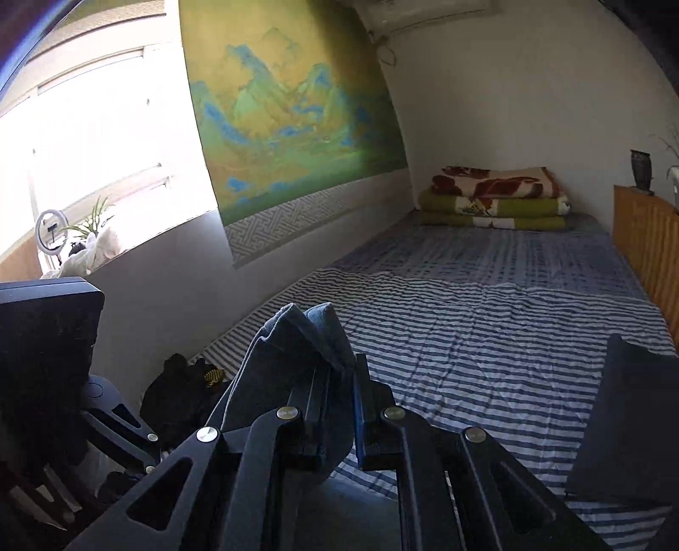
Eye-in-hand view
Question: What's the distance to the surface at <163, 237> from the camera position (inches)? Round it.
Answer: 27

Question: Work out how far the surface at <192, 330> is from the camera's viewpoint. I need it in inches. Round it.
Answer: 31

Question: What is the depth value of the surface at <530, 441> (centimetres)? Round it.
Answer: 27

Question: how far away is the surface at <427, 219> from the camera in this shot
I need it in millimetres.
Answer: 1454

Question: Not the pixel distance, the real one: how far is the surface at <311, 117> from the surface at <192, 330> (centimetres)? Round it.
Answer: 102

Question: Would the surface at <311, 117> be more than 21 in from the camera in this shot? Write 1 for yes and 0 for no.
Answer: 1

